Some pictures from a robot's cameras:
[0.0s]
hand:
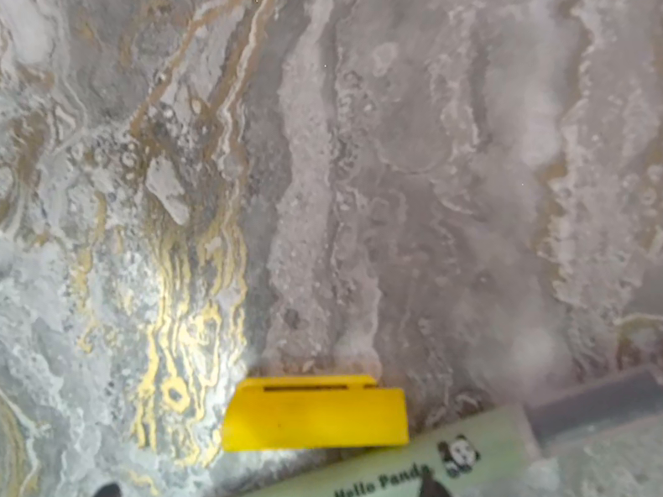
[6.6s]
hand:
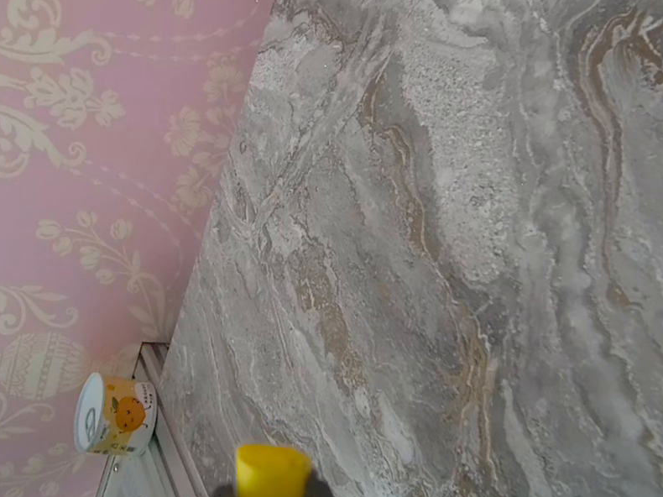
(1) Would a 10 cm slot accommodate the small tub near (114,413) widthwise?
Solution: yes
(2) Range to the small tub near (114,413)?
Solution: 58.0 cm, roughly.
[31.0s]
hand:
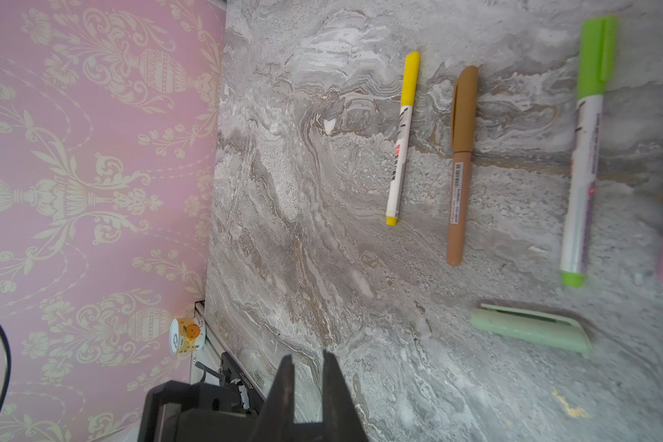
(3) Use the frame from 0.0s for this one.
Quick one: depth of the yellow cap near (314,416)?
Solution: Around 12.5 cm.
